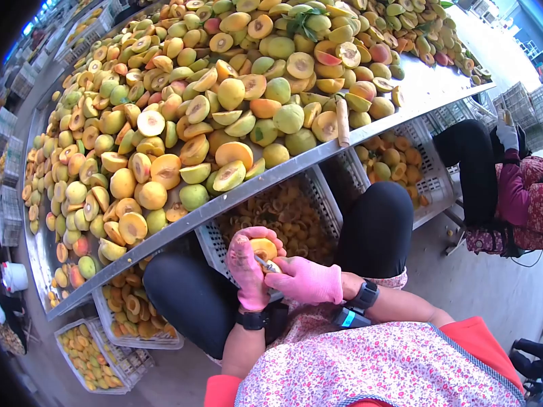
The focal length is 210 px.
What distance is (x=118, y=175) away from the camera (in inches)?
13.82

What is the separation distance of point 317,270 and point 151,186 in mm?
340

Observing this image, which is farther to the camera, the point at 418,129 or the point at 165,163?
the point at 418,129

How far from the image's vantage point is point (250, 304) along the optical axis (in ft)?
1.100

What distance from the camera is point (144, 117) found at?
34.5 centimetres

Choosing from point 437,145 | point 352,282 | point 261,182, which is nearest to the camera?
point 352,282

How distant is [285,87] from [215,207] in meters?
0.260

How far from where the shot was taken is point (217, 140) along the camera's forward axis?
0.396 metres

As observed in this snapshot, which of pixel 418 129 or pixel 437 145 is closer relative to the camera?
pixel 437 145

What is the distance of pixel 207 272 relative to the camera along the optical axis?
1.355 ft

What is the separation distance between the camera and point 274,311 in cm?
35.8

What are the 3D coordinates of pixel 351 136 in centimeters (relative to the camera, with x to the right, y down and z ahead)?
(15.4, -13.3, 37.3)

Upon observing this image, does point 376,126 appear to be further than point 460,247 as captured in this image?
No

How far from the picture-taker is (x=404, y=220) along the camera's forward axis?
33.6cm

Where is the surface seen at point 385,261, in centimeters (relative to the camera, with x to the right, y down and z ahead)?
(21.9, 11.3, 34.9)

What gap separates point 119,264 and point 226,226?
402mm

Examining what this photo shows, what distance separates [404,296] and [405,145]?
595mm

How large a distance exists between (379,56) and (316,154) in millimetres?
413

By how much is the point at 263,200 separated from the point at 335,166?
0.281 m

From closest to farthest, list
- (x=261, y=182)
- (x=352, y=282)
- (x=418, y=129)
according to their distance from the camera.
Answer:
1. (x=352, y=282)
2. (x=261, y=182)
3. (x=418, y=129)

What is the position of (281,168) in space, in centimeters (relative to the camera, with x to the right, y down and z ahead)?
(1.7, -6.1, 36.1)

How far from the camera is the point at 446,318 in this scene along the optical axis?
0.738 ft

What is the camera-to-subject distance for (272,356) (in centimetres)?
25.2
